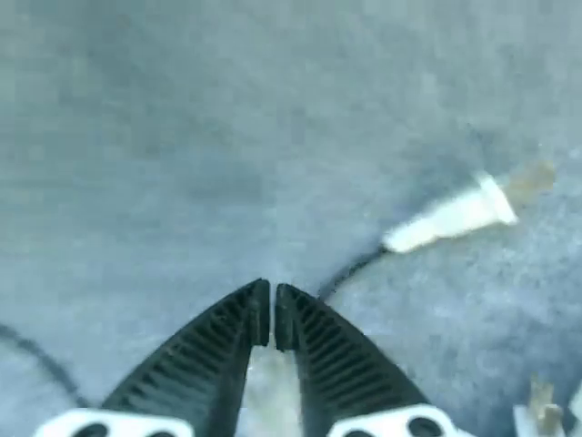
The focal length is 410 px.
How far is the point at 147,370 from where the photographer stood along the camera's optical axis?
9.2cm

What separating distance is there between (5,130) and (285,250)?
4.82 inches

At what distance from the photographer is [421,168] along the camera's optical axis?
0.132 m

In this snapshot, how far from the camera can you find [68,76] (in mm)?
151

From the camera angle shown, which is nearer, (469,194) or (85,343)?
(469,194)

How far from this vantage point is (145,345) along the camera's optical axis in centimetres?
17.5

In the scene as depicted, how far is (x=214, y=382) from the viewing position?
0.090 m

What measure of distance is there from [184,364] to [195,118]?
3.38 inches

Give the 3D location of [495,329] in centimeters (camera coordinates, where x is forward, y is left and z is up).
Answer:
(13.8, -6.4, -3.7)

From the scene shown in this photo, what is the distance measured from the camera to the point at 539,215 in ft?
0.418

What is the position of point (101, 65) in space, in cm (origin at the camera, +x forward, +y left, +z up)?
(14.7, 7.2, 5.5)

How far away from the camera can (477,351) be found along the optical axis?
14.0cm

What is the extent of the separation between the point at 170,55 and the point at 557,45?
12.0 centimetres

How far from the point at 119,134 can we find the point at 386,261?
4.25 inches

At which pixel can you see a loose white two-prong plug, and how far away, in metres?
[455, 217], 0.133 metres

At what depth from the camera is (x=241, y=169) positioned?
14.6 centimetres

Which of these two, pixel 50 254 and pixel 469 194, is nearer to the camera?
pixel 469 194

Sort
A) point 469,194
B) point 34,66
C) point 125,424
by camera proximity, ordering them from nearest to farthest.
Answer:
point 125,424
point 469,194
point 34,66
